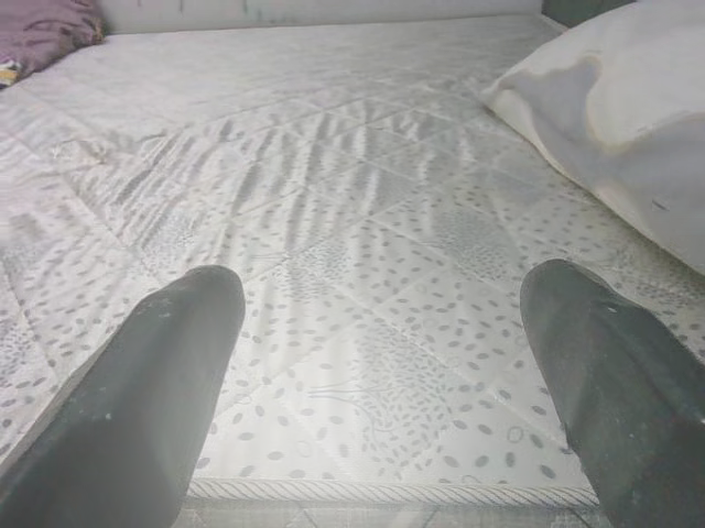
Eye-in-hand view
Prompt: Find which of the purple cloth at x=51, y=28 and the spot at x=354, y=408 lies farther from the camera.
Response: the purple cloth at x=51, y=28

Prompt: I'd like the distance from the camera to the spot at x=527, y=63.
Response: ~572 mm

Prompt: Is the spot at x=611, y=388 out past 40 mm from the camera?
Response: yes

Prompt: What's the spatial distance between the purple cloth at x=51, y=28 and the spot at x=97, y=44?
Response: ~104 mm

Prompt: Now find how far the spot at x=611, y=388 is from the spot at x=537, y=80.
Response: ~548 mm

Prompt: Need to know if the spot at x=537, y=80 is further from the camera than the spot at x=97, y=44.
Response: no

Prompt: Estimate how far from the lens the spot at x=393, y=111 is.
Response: ~695 mm

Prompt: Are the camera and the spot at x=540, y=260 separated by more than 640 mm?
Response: no

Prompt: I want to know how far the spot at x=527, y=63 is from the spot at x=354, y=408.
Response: ~507 mm

